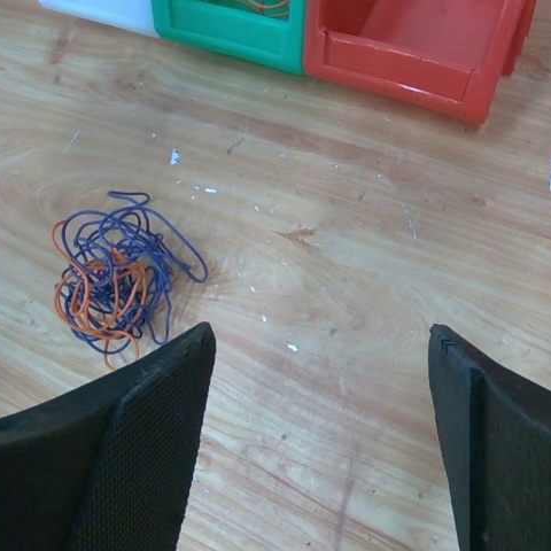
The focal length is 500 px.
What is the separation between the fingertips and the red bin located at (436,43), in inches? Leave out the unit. 10.3
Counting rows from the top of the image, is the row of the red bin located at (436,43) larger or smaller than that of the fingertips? smaller
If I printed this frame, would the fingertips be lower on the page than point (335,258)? yes
